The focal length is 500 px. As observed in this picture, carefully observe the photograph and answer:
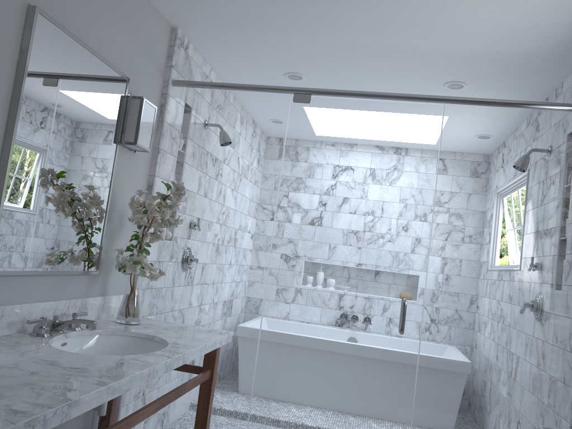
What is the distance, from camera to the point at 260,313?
6696 mm

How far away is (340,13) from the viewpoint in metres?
2.50

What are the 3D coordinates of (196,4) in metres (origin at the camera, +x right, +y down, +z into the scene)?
(-0.47, -1.10, 2.60)

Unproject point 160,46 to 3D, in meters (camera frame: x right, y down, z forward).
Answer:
(-0.71, -0.95, 2.80)

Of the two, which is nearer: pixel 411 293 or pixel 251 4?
pixel 251 4

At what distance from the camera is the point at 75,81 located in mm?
2052

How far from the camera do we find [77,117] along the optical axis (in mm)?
2092

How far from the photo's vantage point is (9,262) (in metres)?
1.80

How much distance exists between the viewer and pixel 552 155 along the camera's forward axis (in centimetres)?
608

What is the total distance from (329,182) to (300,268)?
1.45 m

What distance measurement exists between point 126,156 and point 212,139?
4358 mm

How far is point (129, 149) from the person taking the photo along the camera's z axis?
259cm

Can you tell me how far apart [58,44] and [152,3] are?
2.89ft

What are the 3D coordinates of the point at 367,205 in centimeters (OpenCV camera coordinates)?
(119, -13, 721)

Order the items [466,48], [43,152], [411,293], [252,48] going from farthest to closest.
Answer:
[411,293], [252,48], [466,48], [43,152]

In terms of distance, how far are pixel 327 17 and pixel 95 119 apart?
50.0 inches

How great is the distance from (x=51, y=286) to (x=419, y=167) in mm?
6273

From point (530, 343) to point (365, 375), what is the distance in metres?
1.72

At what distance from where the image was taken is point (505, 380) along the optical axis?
205 inches

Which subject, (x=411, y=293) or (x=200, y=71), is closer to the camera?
(x=200, y=71)

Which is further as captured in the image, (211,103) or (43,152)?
(211,103)

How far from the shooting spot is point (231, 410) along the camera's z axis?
206 inches

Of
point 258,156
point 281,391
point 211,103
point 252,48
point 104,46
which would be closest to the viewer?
point 104,46
